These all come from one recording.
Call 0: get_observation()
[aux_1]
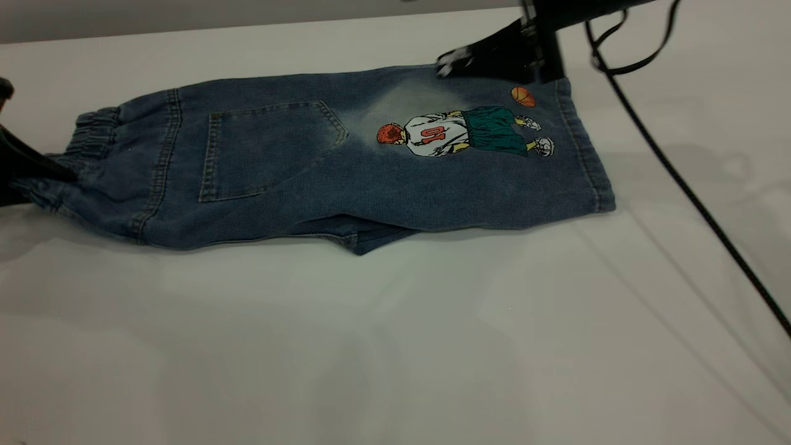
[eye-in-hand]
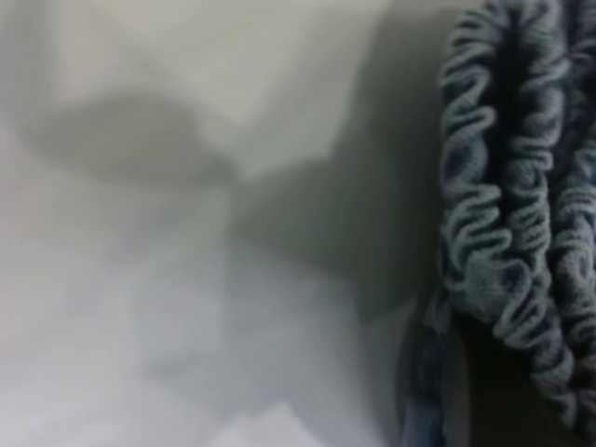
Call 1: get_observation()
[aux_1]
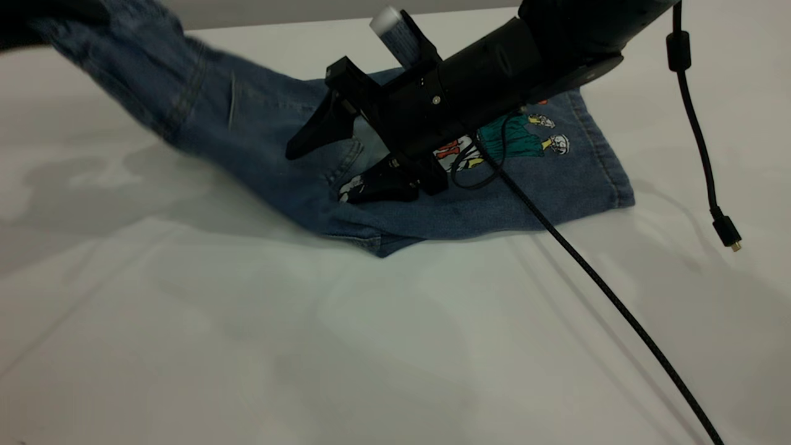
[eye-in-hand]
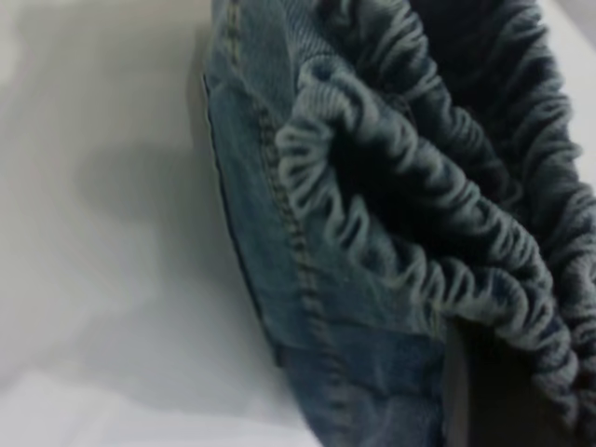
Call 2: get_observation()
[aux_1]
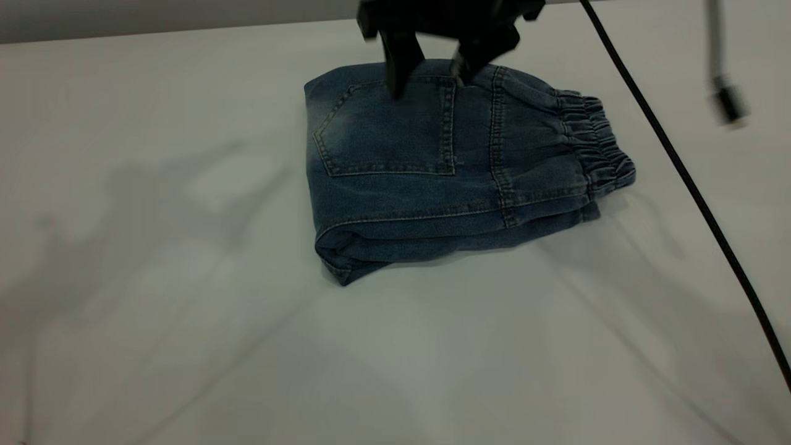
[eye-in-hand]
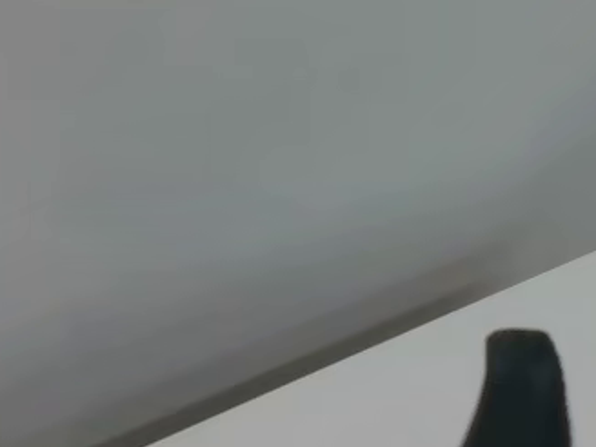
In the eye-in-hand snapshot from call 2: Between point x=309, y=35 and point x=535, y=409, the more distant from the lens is point x=309, y=35.
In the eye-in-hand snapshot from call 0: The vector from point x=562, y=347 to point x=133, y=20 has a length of 12.2 centimetres.
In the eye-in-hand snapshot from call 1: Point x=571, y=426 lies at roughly 10.3 centimetres from the camera.
